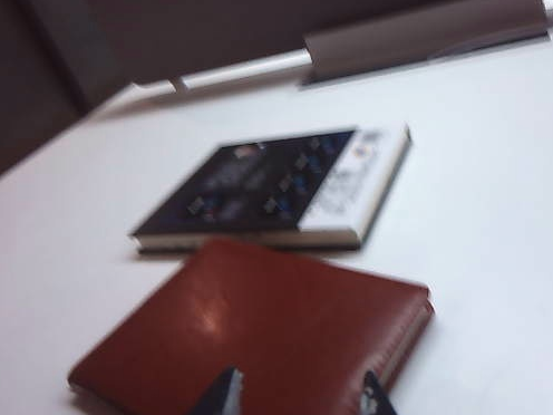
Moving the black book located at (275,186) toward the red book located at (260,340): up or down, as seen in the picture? Down
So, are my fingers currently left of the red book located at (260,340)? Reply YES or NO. NO
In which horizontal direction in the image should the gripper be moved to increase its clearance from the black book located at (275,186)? Right
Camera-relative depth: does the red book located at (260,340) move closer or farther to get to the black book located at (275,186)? Farther
